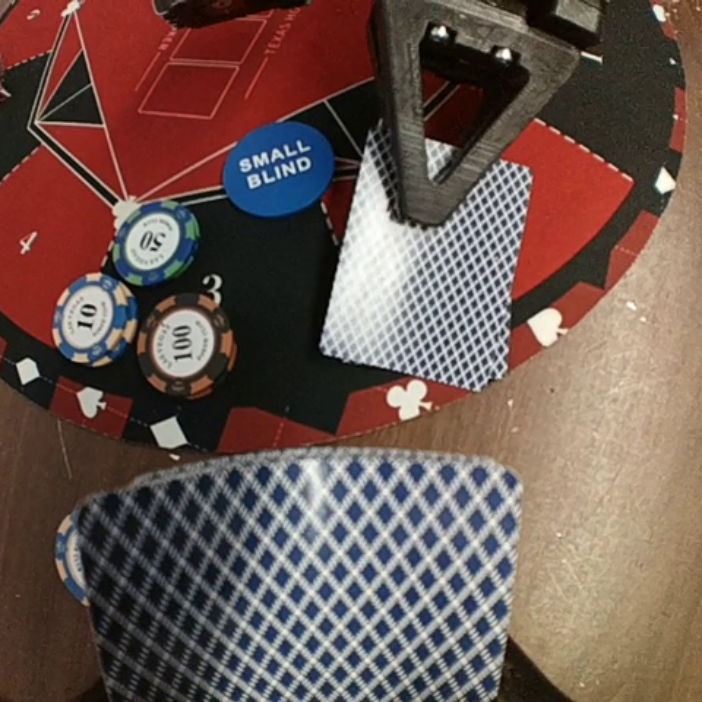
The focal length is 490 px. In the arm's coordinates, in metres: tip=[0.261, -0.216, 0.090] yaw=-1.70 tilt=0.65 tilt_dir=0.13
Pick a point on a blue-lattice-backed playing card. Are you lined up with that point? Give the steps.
Blue-lattice-backed playing card: at (326, 574)
Going straight down, the gripper lands at: (324, 620)
Offset right in the image ≈ 0.007 m
Offset up in the image ≈ 0.018 m
Image right, in the arm's axes = (cos(yaw), sin(yaw)) = (cos(-1.70), sin(-1.70)) = (-0.129, -0.992)
Image up, in the arm's axes = (-sin(yaw), cos(yaw)) = (0.992, -0.129)
Move = offset right × image right + offset up × image up = 0.007 × (-0.129, -0.992) + 0.018 × (0.992, -0.129) = (0.017, -0.009) m
Target = tip + move = (0.261, -0.216) + (0.017, -0.009) = (0.278, -0.225) m
Length of the move = √(0.017² + (-0.009)²) = 0.019 m
Lined up (within 0.02 m)? 0.019 < 0.02, so yes
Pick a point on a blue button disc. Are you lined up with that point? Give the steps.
Blue button disc: at (281, 167)
Going straight down, the gripper lands at: (324, 620)
Offset right in the image ≈ -0.031 m
Offset up in the image ≈ 0.153 m
Image right, in the arm's axes = (cos(yaw), sin(yaw)) = (cos(-1.70), sin(-1.70)) = (-0.129, -0.992)
Image up, in the arm's axes = (-sin(yaw), cos(yaw)) = (0.992, -0.129)
Move = offset right × image right + offset up × image up = -0.031 × (-0.129, -0.992) + 0.153 × (0.992, -0.129) = (0.156, 0.011) m
Target = tip + move = (0.261, -0.216) + (0.156, 0.011) = (0.417, -0.205) m
Length of the move = √(0.156² + 0.011²) = 0.156 m
Lined up (within 0.02 m)? 0.156 ≥ 0.02, so no
